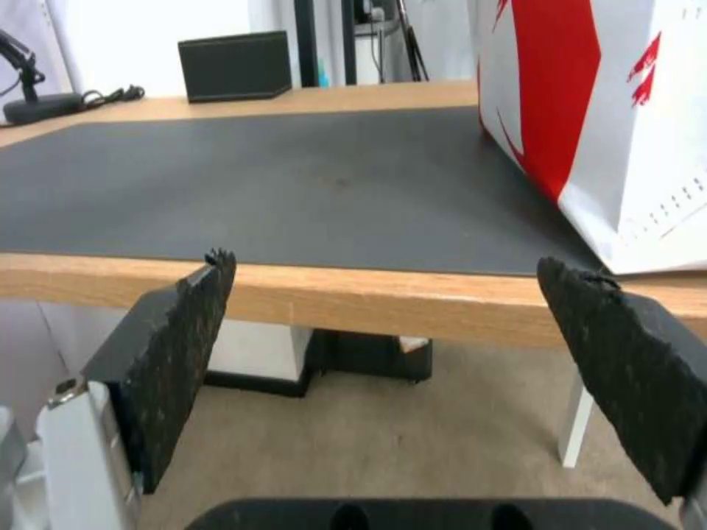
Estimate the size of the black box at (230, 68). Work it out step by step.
Physical size ≈ 22.7 cm
Endpoints: (183, 74), (288, 62)
Size in pixels = √((288 - 183)² + (74 - 62)²) = 106 px
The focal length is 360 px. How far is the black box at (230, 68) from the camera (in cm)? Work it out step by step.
Distance from the camera = focal length × physical size / size in pixels = 360 × 22.7 / 106 = 77.1 cm
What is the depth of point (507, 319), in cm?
19.5
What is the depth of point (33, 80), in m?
0.795
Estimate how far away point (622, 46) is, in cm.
17.0
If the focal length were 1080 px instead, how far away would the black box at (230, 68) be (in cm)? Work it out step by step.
Distance from the camera = focal length × physical size / size in pixels = 1080 × 22.7 / 106 = 231.3 cm
